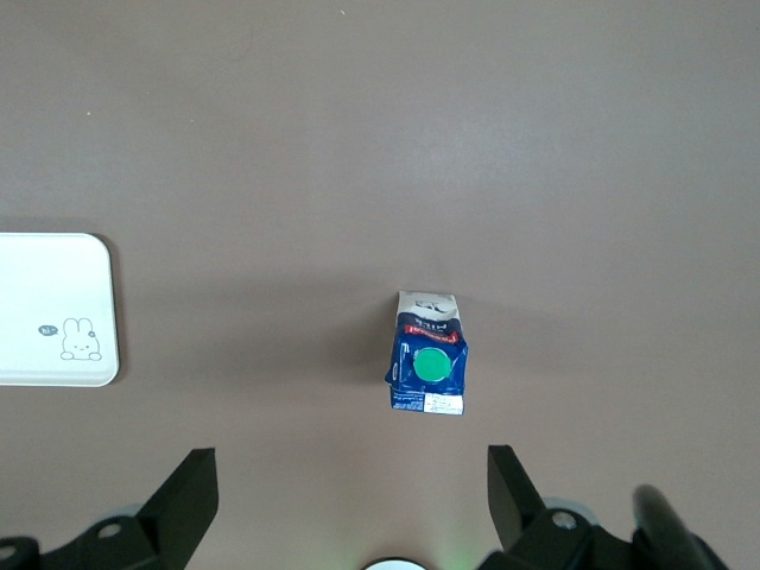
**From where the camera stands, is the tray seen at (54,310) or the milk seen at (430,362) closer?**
milk

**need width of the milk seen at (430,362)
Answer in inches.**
2.9

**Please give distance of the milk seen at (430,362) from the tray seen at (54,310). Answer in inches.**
21.8

